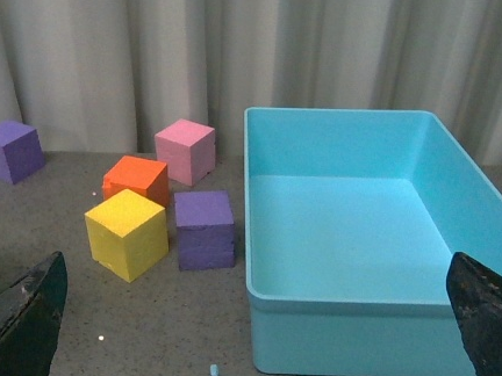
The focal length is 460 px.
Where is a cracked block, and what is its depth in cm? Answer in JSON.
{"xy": [128, 225], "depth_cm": 45.2}
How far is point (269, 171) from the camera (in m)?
0.649
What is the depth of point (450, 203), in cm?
51.6
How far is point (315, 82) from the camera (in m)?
0.710
